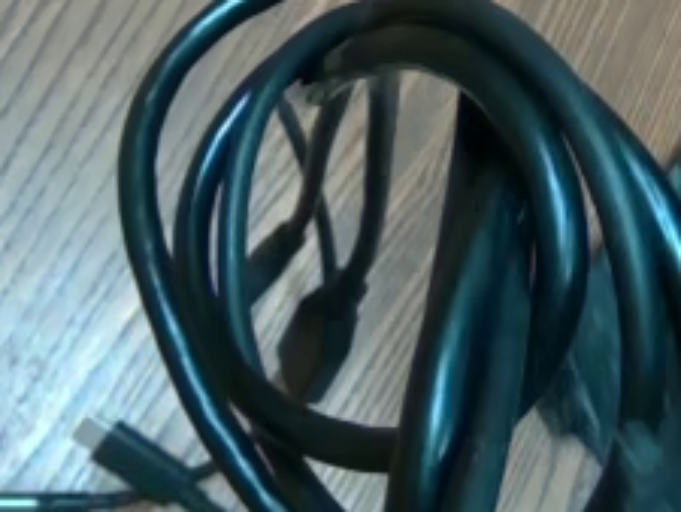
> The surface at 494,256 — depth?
9 centimetres.
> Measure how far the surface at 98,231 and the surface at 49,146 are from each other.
4 centimetres.
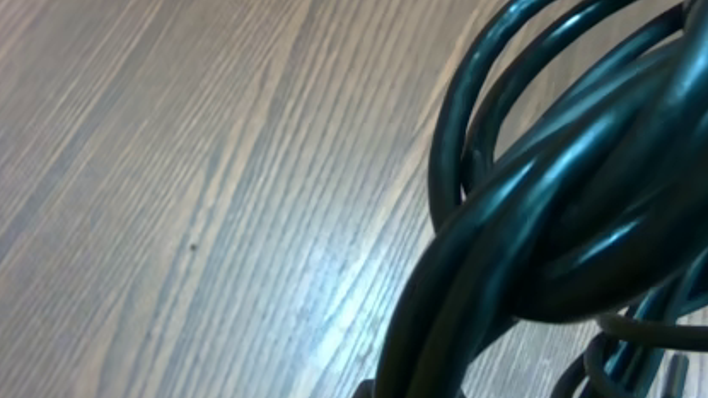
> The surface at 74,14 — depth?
45 centimetres.
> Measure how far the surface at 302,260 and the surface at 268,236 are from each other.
3 centimetres.
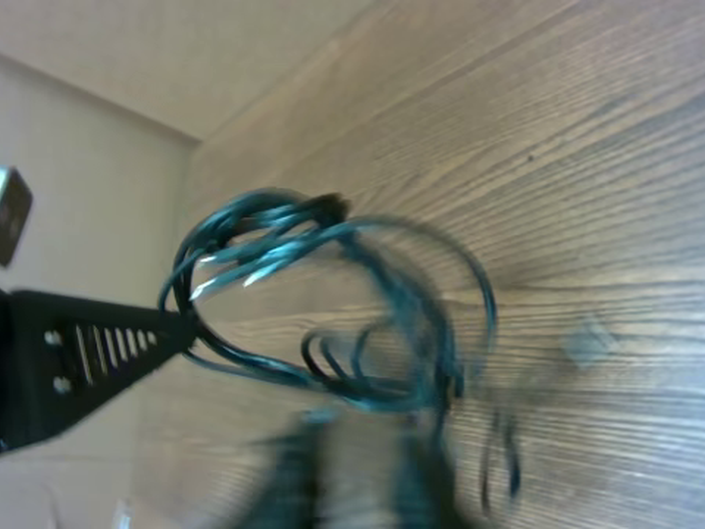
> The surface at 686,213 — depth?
27 centimetres.
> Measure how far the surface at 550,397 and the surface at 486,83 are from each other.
27 centimetres.
